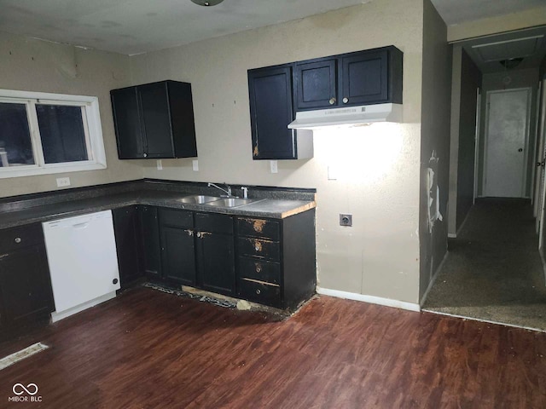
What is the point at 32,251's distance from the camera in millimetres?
2895

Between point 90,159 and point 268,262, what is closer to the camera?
point 268,262

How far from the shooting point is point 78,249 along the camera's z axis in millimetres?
3186

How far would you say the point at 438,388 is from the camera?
2.12 m

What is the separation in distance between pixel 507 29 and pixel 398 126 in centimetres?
138

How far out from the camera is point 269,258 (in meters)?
2.99

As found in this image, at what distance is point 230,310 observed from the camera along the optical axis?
3.21 m

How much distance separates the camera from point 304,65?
285 centimetres

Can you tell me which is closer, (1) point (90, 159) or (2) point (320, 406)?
(2) point (320, 406)

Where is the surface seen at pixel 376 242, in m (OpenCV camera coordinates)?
(0.87, 0.32, 3.13)

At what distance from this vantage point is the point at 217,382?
7.46 feet

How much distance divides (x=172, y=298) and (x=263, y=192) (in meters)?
1.31

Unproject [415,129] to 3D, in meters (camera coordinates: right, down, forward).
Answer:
(1.06, -0.57, 2.81)

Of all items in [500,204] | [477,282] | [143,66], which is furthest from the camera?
[500,204]

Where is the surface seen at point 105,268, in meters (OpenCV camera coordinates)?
(-1.52, 0.59, 3.40)

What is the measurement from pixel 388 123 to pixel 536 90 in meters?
5.65

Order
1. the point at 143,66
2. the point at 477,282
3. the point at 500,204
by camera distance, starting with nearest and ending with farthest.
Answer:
the point at 477,282 < the point at 143,66 < the point at 500,204

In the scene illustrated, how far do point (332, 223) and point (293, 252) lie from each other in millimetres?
492

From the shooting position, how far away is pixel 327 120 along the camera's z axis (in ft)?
9.00

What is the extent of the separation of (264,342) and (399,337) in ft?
3.16

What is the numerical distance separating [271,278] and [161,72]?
2.59m

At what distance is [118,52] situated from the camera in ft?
13.5

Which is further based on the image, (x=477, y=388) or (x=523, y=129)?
(x=523, y=129)
